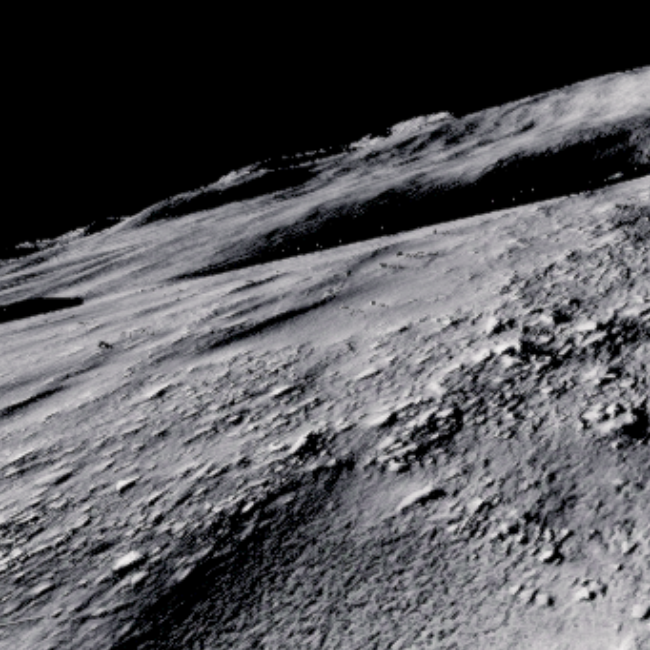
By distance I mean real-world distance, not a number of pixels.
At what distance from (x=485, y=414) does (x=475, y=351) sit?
531mm

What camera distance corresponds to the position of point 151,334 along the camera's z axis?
471 centimetres

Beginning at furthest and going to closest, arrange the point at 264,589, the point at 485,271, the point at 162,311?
1. the point at 162,311
2. the point at 485,271
3. the point at 264,589

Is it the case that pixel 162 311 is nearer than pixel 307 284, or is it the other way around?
pixel 307 284

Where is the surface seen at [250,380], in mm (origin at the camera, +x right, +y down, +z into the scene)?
(-293, 228, 2745)

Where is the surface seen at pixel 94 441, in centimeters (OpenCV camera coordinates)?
(-86, 44, 263)

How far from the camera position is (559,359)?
72.4 inches

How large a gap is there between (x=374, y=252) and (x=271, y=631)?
446 cm

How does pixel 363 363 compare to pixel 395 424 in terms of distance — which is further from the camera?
pixel 363 363

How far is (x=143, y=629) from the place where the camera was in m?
1.31

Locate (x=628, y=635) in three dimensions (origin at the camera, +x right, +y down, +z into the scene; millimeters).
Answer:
(436, 444, 845)

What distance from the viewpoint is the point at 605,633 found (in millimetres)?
863

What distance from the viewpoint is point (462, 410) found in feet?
5.68

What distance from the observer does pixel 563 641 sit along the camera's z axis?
0.88 meters

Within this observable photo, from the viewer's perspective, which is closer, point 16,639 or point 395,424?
point 16,639

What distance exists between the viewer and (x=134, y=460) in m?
2.26

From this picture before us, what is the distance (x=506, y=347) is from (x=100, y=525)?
1334 mm

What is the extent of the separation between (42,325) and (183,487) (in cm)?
752

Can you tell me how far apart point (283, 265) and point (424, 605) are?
770cm

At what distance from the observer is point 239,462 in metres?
1.93

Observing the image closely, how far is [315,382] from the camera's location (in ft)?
7.97

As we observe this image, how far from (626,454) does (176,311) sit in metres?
4.62

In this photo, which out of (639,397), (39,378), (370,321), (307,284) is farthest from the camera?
(307,284)
